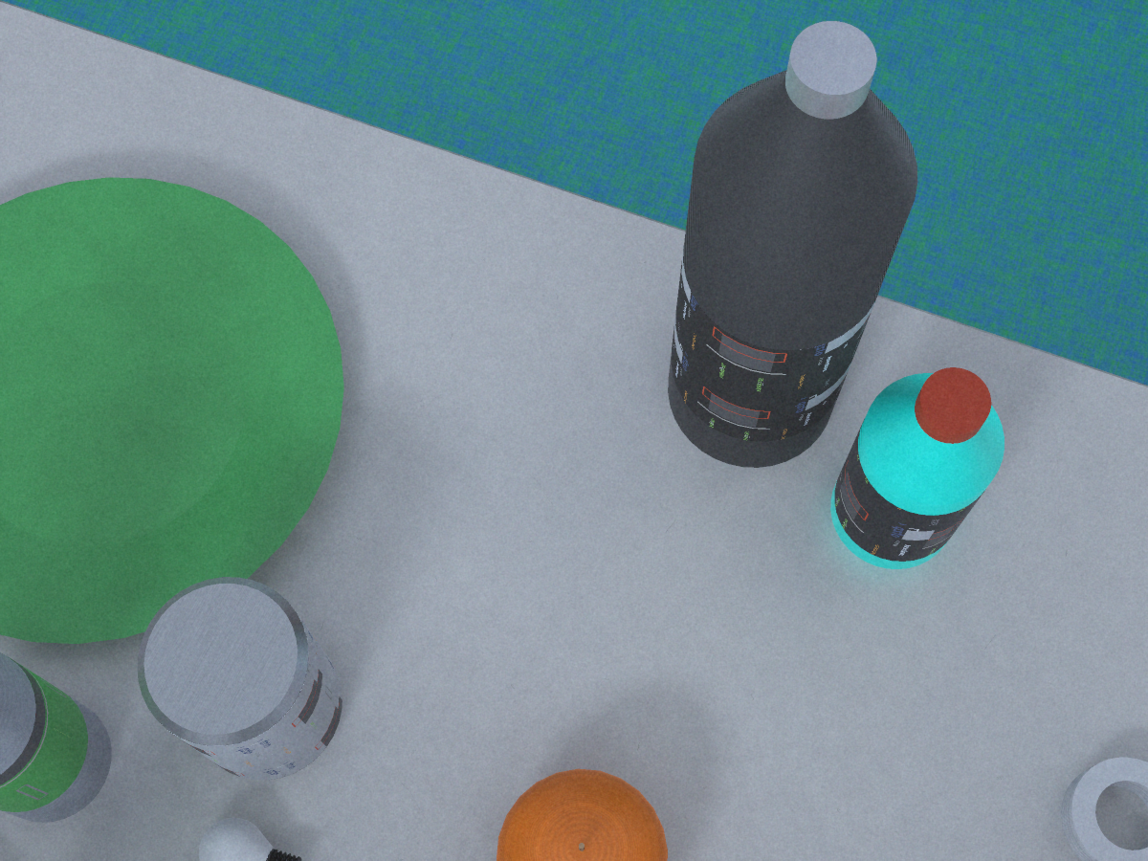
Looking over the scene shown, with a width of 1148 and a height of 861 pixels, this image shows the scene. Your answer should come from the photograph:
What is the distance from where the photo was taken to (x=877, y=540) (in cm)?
78.5

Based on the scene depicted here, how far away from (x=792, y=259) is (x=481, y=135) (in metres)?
1.056

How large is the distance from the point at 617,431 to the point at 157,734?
27.7cm

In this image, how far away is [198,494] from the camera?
2.733ft

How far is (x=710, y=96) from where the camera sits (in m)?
1.647

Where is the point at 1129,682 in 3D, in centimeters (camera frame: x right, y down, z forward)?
(27.4, 12.4, 79.8)

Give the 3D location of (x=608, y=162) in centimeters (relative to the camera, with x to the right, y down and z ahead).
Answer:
(3.5, -26.9, 162.1)

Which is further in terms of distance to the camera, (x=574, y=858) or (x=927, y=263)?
(x=927, y=263)

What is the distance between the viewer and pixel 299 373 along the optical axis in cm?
84.5

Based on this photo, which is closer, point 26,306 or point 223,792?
point 223,792

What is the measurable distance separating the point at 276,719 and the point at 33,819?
0.165m

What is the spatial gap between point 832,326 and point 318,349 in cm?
29.4

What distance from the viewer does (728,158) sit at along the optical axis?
61.5 centimetres

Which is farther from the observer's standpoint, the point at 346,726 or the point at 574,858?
the point at 346,726

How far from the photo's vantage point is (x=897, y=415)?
0.713 m

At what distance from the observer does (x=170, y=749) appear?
0.792 m

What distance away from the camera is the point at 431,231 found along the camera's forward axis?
0.889 meters
